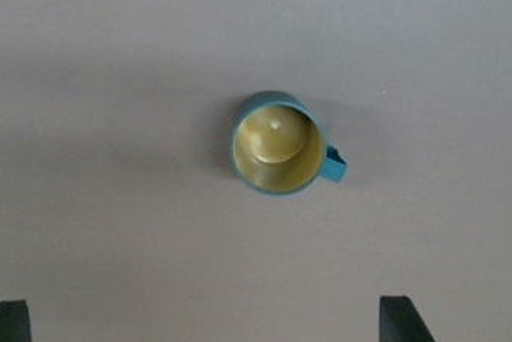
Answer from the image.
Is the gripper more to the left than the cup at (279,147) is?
yep
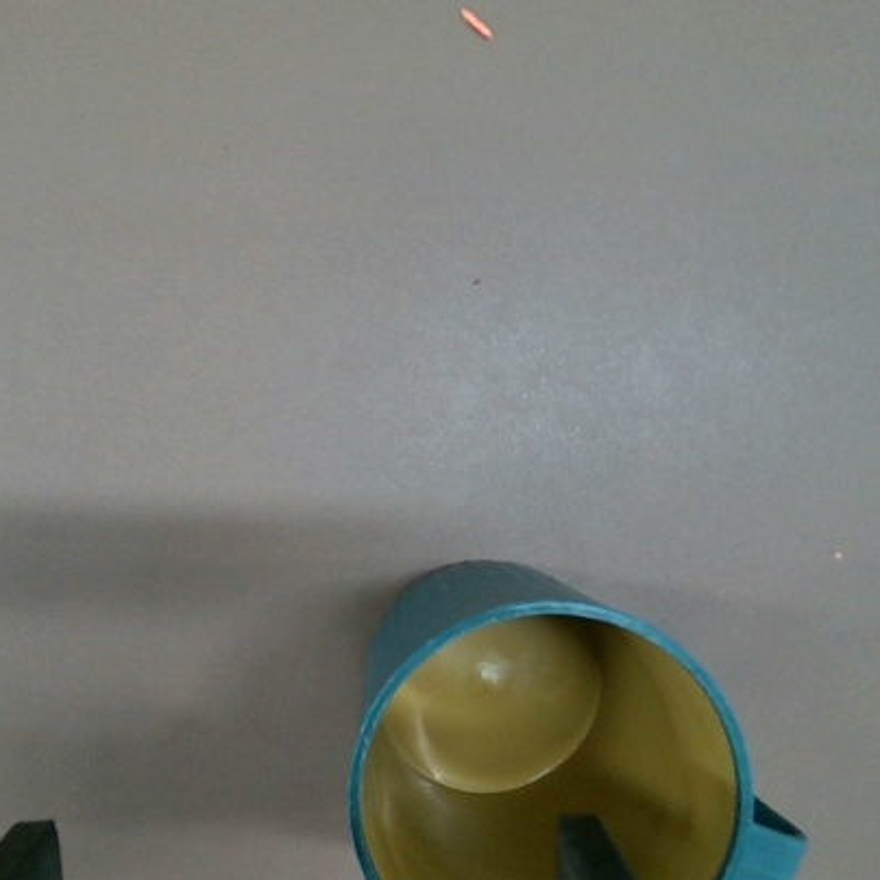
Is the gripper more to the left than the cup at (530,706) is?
yep
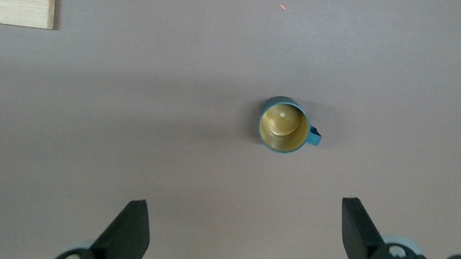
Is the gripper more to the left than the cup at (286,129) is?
yep
